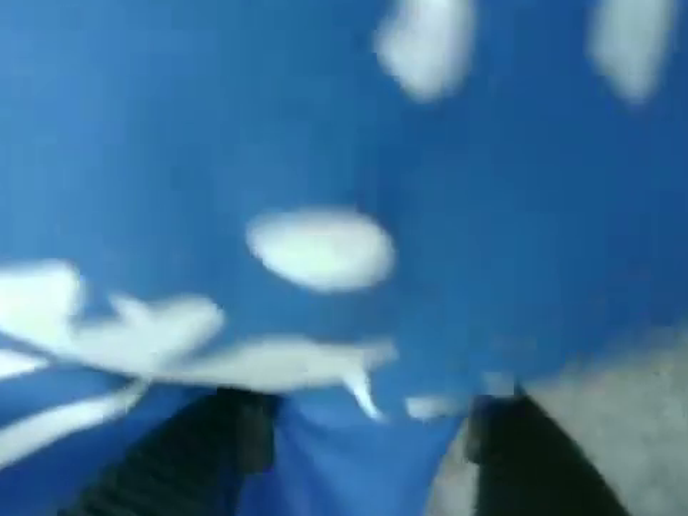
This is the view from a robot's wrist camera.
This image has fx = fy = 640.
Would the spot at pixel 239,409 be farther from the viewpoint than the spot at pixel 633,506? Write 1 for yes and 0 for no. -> 0
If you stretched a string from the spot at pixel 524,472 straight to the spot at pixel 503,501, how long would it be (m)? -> 0.009
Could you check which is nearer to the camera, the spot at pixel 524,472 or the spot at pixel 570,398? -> spot at pixel 524,472
